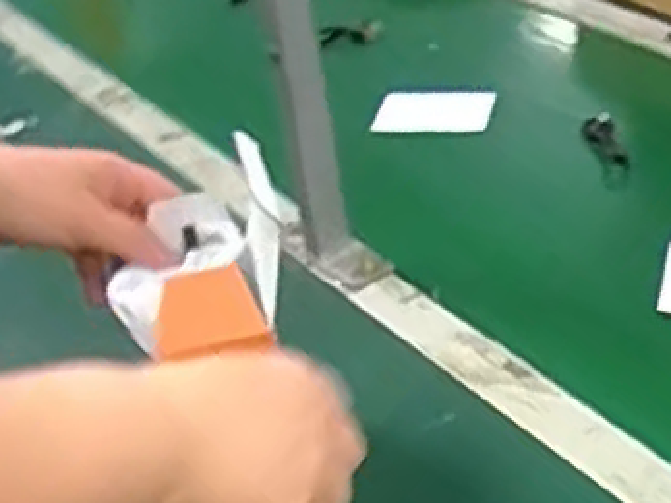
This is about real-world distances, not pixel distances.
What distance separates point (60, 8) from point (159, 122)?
410mm

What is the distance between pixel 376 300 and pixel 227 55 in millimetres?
795

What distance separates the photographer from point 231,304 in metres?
0.638

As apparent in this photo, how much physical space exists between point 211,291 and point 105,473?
22.9 centimetres

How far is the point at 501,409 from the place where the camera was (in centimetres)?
72.8

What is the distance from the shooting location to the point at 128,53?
1.552m

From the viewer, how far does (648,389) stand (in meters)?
0.790

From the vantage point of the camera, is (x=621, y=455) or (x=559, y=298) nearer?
(x=621, y=455)

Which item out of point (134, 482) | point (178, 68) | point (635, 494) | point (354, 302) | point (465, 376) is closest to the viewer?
point (134, 482)

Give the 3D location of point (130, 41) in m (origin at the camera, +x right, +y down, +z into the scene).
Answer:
(-0.245, -0.253, 1.546)

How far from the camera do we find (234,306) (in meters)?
0.638

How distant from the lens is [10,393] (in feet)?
1.287

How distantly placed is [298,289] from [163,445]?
414mm

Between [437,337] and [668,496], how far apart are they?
0.193m

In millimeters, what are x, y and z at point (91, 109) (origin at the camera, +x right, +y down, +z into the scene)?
(-217, -128, 1155)

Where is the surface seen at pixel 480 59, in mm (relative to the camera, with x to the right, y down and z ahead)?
(145, -193, 1246)

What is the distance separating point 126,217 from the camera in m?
0.679

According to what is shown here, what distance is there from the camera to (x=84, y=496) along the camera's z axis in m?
0.410

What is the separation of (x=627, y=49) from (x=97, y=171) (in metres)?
0.648

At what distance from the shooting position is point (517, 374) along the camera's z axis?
2.480 ft

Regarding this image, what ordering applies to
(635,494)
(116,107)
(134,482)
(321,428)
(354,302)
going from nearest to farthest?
(134,482) → (321,428) → (635,494) → (354,302) → (116,107)

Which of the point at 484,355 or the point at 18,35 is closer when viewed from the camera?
the point at 484,355

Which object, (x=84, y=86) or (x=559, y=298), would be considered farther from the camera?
(x=84, y=86)
